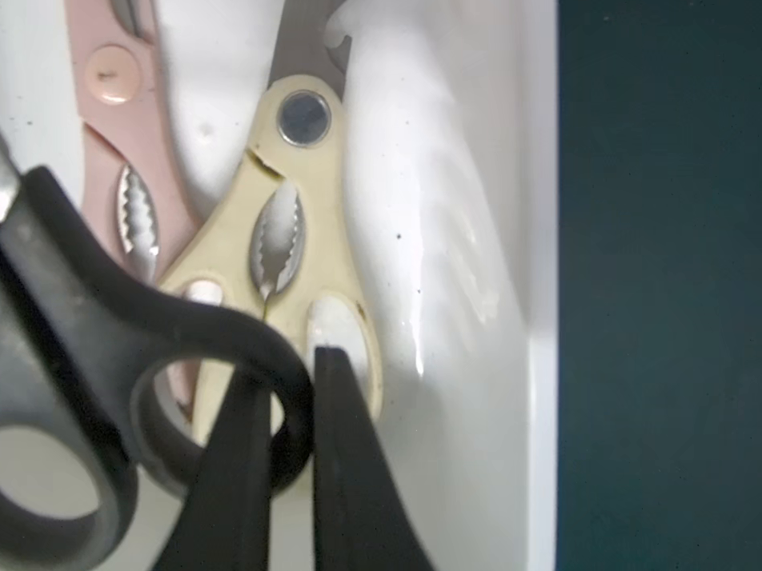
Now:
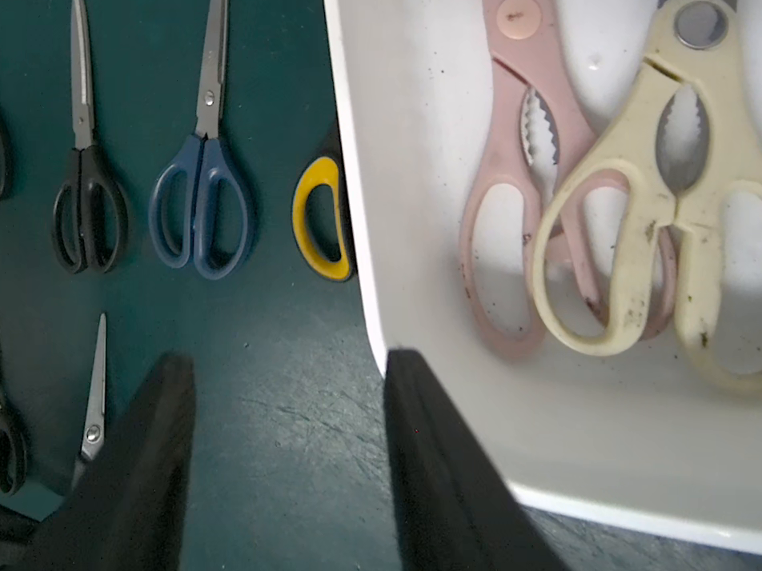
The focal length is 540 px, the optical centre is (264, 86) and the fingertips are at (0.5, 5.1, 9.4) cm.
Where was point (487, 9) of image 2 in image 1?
[75, 58]
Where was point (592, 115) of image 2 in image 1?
[198, 197]
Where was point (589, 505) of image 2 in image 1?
out of view
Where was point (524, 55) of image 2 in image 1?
[120, 124]
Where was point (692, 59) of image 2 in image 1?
[293, 158]
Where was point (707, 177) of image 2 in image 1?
[295, 285]
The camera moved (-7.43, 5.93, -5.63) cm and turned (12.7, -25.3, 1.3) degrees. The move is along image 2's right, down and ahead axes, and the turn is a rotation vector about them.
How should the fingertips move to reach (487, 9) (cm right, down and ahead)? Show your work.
Same point in image 1: (75, 58)
Lens distortion: small
Without the rotation = (75, 58) rotated by (-12.7, 25.3, -1.3) degrees = (322, 180)
Shift in y = 180 − 9 = 171 px
Pixels from centre = 180 − 86 = 94 px
Depth = (focal length × move down − pixels from centre × move ahead) / shift = (540 × 5.93 − 94 × (-5.63)) / 171 = (3202.2 − (-529.22)) / 171 = 3731.42 / 171 = 21.8 cm
Right of the camera ≈ 9.0 cm
Down from the camera ≈ -2.9 cm
From the fingertips = (right, down, depth) − fingertips = (9.0, -2.9, 21.8) − (0.5, 5.1, 9.4) = (8.5, -8.0, 12.4) cm
Between the fingers? no
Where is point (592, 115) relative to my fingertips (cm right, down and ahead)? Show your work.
Same point in image 1: (198, 197)
Lens distortion: small
Without the rotation = (198, 197) rotated by (-12.7, 25.3, -1.3) degrees = (453, 340)
Shift in y = 340 − 115 = 225 px
Pixels from centre = 340 − 86 = 254 px
Depth = (focal length × move down − pixels from centre × move ahead) / shift = (540 × 5.93 − 254 × (-5.63)) / 225 = (3202.2 − (-1430.02)) / 225 = 4632.22 / 225 = 20.6 cm
Right of the camera = (x − centre x) × depth / focal length = (592 − 264) × 20.6 / 540 = 12.5 cm
Down from the camera = (y − centre y) × depth / focal length = (115 − 86) × 20.6 / 540 = 1.1 cm
From the fingertips = (right, down, depth) − fingertips = (12.5, 1.1, 20.6) − (0.5, 5.1, 9.4) = (12.0, -4.0, 11.2) cm
Between the fingers? no
